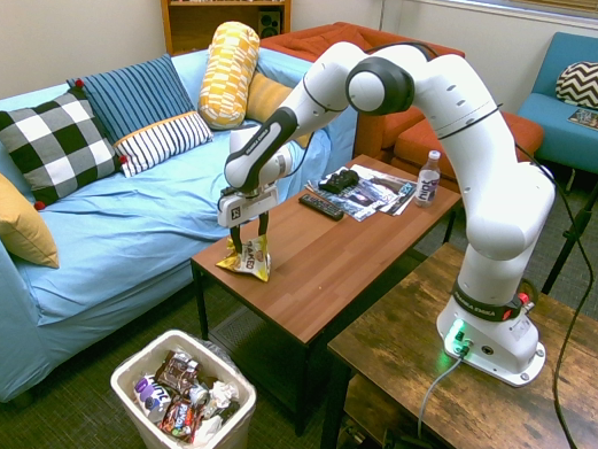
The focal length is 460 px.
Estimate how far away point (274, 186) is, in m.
1.276
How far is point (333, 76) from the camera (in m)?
0.879
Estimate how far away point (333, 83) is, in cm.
88.5
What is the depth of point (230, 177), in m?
1.061
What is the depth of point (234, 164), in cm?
104.7
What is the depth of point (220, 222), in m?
1.196
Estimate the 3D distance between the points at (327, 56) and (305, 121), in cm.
13.5
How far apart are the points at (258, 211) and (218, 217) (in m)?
0.123
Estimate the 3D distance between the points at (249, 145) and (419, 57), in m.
0.393
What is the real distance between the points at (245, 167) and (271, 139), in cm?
9.9
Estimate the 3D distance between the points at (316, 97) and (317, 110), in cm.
3.0
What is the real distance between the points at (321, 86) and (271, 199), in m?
0.461
